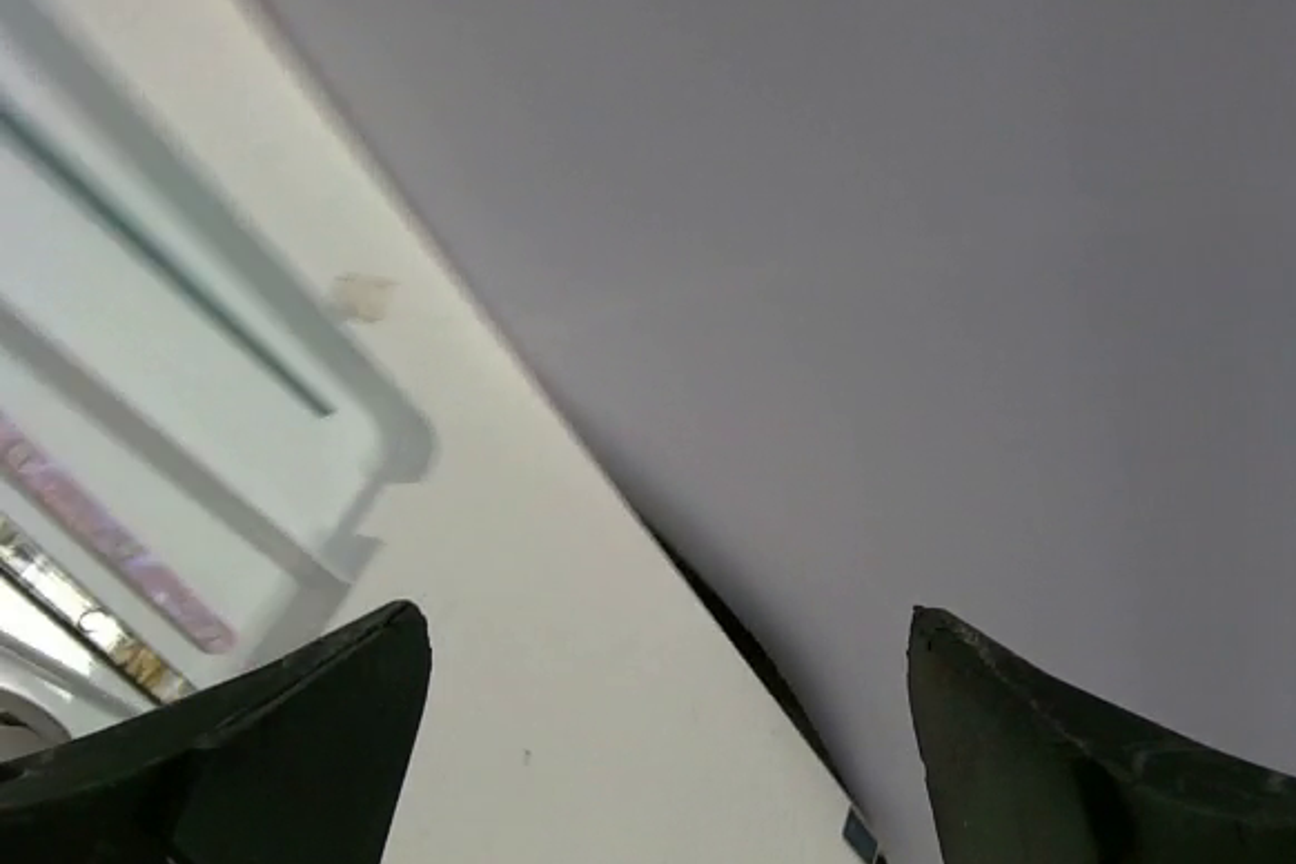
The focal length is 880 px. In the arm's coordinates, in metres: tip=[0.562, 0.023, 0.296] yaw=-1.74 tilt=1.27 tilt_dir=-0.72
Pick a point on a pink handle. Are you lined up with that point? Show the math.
Pink handle: pixel (114, 551)
Spot straight below the gripper: left of the picture
Offset right in the picture ≈ 0.034 m
Offset up in the picture ≈ 0.017 m
Picture right, in the arm's axes = (cos(yaw), sin(yaw)) = (cos(-1.74), sin(-1.74)) = (-0.168, -0.986)
Picture up, in the arm's axes = (-sin(yaw), cos(yaw)) = (0.986, -0.168)
Move = offset right * picture right + offset up * picture up = 0.034 * (-0.168, -0.986) + 0.017 * (0.986, -0.168) = (0.011, -0.036) m
Target = tip + move = (0.562, 0.023) + (0.011, -0.036) = (0.573, -0.013) m
Distance to move = sqrt(0.011^2 + (-0.036)^2) = 0.038 m
Lined up (within 0.02 m)? 0.038 >= 0.02, so no
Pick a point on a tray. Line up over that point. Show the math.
Tray: pixel (397, 439)
Spot straight below the gripper: left of the picture
Offset right in the picture ≈ 0.145 m
Offset up in the picture ≈ 0.071 m
Picture right, in the arm's axes = (cos(yaw), sin(yaw)) = (cos(-1.74), sin(-1.74)) = (-0.168, -0.986)
Picture up, in the arm's axes = (-sin(yaw), cos(yaw)) = (0.986, -0.168)
Move = offset right * picture right + offset up * picture up = 0.145 * (-0.168, -0.986) + 0.071 * (0.986, -0.168) = (0.046, -0.155) m
Target = tip + move = (0.562, 0.023) + (0.046, -0.155) = (0.608, -0.132) m
Distance to move = sqrt(0.046^2 + (-0.155)^2) = 0.162 m
Lined up before the move (within 0.02 m)? 0.162 >= 0.02, so no
